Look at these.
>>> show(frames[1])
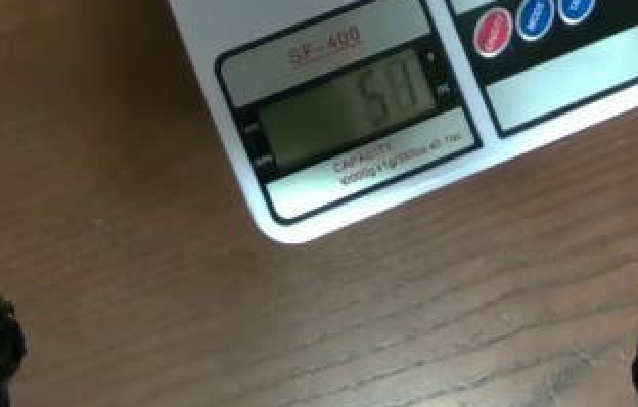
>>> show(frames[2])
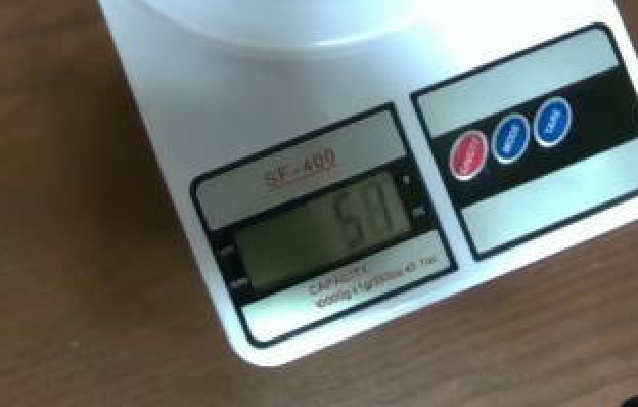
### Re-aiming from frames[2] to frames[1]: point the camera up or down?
down

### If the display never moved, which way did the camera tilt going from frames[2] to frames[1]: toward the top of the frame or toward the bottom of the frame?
toward the bottom of the frame

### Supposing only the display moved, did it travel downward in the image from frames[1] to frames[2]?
yes

